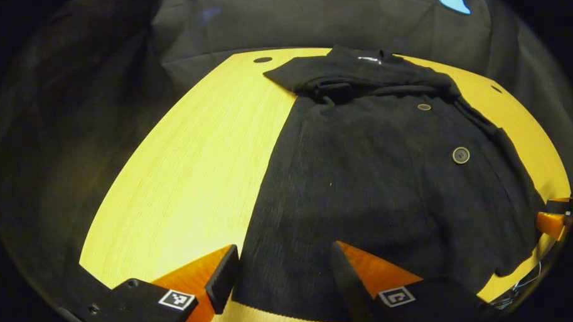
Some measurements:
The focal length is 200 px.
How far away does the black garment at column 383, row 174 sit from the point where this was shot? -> 163 mm.
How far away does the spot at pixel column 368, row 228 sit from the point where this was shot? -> 131 mm.
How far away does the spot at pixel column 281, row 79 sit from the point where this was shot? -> 320 mm.
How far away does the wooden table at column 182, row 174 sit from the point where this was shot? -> 201 mm.
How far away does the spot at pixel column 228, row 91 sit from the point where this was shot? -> 347 mm.
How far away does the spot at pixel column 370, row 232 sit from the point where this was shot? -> 128 mm.
